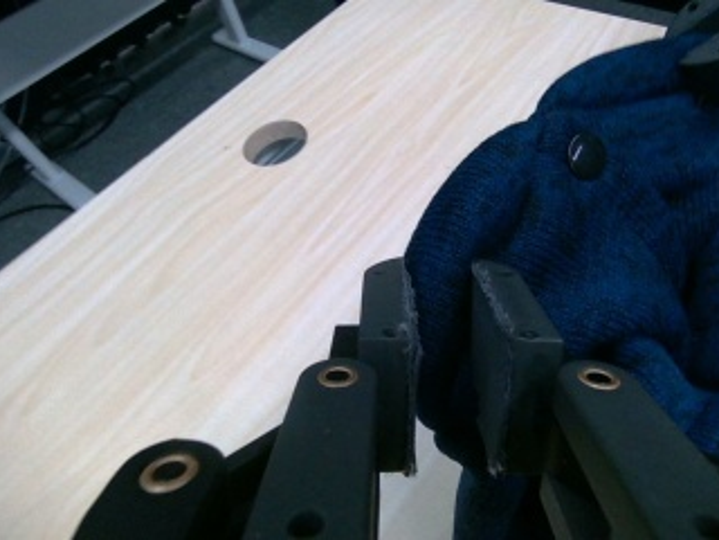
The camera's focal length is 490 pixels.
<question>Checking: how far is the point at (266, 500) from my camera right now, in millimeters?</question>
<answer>51 millimeters</answer>
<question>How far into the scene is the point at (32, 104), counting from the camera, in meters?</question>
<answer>2.016 meters</answer>
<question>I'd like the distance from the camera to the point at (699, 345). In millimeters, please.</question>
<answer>104 millimeters</answer>
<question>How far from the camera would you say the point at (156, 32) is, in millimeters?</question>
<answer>2141 millimeters</answer>
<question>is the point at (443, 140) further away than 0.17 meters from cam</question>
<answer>Yes</answer>
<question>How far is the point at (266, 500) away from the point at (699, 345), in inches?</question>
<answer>4.0 inches</answer>
